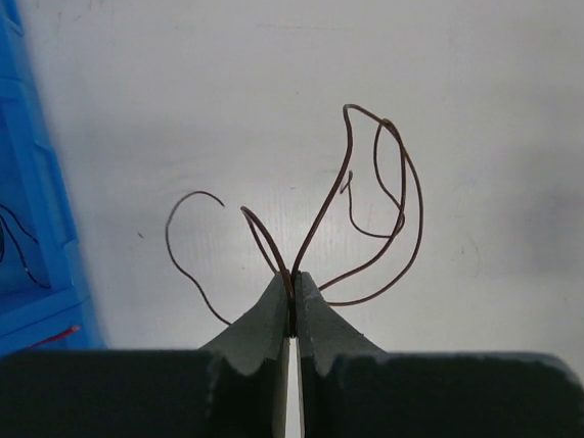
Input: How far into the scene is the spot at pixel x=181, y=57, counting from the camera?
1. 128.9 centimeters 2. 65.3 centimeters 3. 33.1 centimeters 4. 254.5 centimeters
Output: 3
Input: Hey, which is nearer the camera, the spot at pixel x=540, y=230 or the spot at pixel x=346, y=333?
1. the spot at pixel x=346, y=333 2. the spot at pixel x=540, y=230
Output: 1
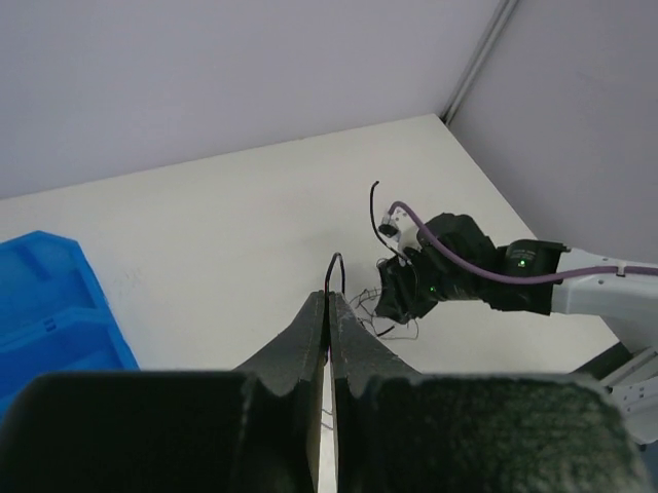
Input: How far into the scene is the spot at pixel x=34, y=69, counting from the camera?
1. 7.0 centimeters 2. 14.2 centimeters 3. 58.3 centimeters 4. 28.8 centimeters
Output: 3
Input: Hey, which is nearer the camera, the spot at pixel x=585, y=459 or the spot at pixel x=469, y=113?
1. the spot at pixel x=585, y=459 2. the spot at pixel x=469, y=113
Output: 1
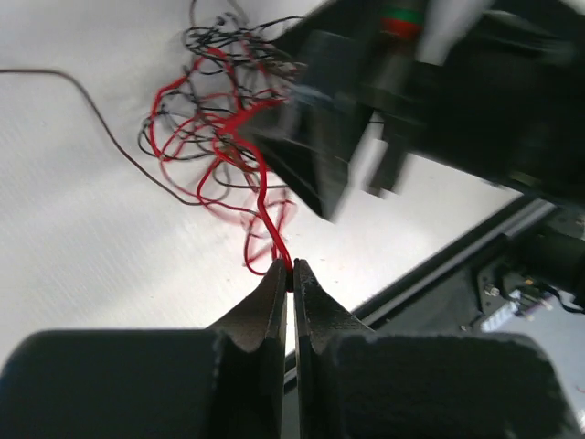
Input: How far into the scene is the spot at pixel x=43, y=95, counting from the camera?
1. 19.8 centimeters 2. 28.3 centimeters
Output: 1
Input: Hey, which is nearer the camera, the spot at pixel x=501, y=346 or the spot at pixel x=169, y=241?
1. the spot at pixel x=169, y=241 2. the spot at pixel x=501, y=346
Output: 2
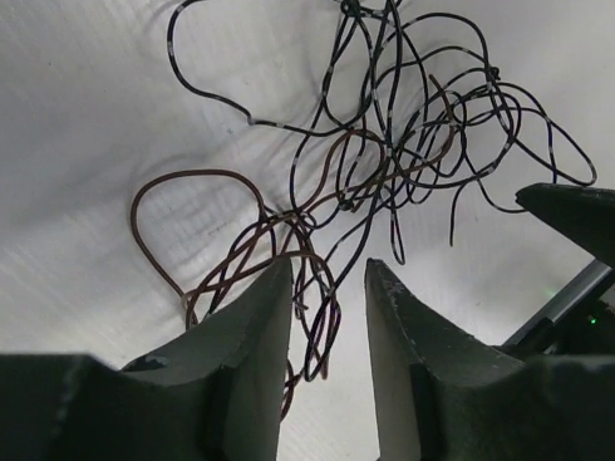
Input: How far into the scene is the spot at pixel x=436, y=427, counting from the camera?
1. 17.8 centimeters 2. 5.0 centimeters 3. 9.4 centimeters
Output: 2
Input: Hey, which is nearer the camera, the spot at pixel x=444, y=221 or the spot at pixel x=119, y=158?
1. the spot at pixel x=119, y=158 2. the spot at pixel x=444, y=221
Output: 1
